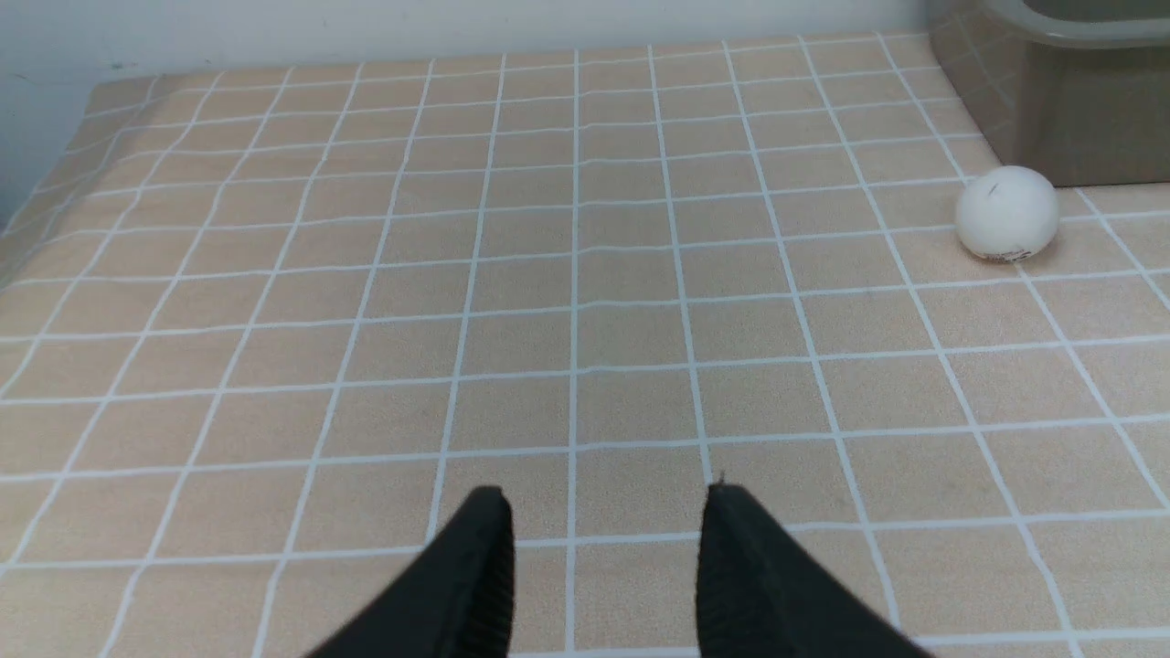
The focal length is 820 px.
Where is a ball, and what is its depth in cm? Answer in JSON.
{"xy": [1006, 213], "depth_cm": 34.0}
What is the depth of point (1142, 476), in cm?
27.6
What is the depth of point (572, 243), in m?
0.389
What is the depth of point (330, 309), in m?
0.365
